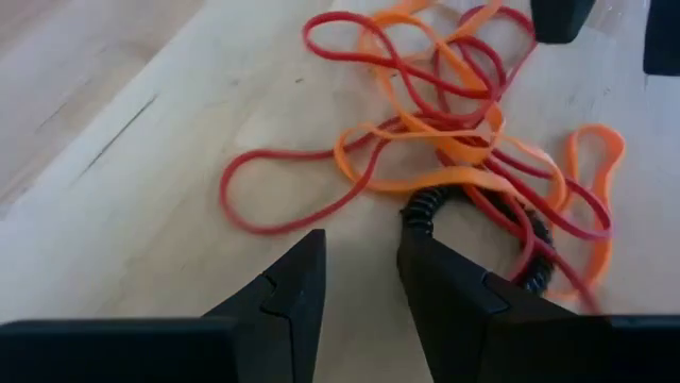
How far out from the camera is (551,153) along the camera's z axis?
12.5cm

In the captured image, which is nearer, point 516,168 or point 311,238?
point 311,238

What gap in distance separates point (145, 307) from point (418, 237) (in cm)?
7.8

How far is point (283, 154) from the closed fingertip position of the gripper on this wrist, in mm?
42

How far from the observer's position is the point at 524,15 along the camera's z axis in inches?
5.92

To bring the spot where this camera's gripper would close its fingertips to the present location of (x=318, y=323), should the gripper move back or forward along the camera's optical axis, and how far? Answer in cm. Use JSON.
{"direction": "back", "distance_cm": 2.3}

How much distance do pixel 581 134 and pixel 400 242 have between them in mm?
84

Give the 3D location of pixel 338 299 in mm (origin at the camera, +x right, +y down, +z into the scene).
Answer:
(0, 31, 100)

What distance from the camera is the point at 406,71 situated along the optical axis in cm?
12.8

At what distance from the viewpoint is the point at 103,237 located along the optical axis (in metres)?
0.100

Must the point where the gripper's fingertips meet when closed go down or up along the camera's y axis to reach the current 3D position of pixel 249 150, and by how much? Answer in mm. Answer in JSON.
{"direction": "up", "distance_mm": 31}

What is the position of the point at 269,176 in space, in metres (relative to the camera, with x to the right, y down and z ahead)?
(-0.022, -0.004, 0.113)

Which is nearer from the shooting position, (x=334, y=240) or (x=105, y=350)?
(x=105, y=350)

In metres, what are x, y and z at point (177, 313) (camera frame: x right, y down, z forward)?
(-0.044, 0.034, 0.095)

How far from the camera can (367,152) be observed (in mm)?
117

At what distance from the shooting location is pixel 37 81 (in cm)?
11.4

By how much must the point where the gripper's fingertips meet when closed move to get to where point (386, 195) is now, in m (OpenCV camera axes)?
(0.005, -0.017, 0.003)

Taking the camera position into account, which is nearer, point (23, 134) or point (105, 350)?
point (105, 350)

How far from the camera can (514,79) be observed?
137 millimetres

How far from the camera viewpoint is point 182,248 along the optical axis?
0.101 meters

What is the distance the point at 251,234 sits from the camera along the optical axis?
10.5 cm

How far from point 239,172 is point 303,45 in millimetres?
57

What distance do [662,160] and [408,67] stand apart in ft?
0.341

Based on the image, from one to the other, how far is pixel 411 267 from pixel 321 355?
1.36 inches

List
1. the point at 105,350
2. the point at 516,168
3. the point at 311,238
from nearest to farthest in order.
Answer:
the point at 105,350 < the point at 311,238 < the point at 516,168

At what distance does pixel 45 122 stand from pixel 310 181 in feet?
0.285

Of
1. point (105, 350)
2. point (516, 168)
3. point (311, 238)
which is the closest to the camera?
point (105, 350)
